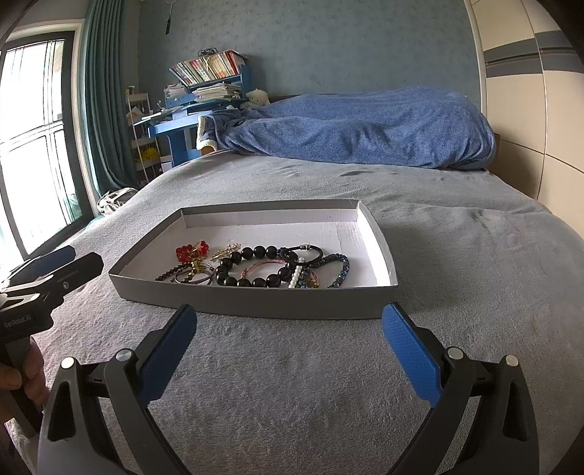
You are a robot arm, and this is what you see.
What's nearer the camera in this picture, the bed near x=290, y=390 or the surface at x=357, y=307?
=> bed near x=290, y=390
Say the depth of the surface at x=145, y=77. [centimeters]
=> 156.7
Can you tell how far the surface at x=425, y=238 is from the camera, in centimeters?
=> 29.8
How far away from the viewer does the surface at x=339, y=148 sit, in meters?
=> 0.900
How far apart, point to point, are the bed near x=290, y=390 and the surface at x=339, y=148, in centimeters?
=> 92.4
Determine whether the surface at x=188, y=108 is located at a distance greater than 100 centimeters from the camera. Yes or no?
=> yes
